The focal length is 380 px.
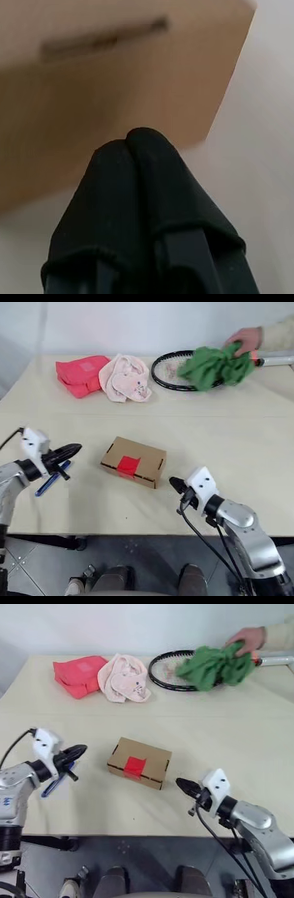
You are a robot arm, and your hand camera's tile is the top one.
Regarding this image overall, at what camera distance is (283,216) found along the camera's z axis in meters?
0.136

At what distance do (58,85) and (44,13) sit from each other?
0.76 inches

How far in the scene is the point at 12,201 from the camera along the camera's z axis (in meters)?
0.118

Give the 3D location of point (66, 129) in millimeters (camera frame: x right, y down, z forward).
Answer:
(-21, -5, 100)

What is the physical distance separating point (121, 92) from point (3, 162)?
0.120 ft

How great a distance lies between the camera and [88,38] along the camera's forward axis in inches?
3.50

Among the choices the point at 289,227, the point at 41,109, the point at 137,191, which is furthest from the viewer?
the point at 289,227

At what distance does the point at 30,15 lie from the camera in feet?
0.298

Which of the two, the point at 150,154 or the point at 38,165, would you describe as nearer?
the point at 150,154

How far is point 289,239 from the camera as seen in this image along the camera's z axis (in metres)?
0.131

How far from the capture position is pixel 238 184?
14.2 cm

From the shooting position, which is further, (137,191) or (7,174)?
(7,174)

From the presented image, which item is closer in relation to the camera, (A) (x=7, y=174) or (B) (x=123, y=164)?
(B) (x=123, y=164)

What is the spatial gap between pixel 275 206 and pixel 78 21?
9.2cm

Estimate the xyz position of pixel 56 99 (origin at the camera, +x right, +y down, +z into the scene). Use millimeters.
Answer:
(-22, -12, 92)

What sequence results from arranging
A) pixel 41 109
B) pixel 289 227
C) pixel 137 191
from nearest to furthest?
1. pixel 137 191
2. pixel 41 109
3. pixel 289 227

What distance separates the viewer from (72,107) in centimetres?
9.6

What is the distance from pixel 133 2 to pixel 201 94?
38mm

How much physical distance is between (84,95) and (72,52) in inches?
0.49

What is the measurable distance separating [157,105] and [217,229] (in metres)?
0.057

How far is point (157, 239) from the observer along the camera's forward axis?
0.205 ft

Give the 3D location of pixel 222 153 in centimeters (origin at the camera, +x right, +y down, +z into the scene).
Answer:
(2.8, 0.2, 14.9)

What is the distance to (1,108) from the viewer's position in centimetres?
8.7
